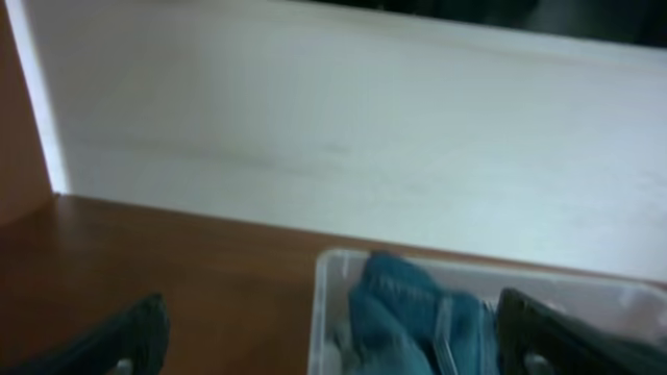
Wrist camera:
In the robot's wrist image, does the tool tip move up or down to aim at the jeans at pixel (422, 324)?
down
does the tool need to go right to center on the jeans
yes
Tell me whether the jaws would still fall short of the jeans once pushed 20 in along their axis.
no
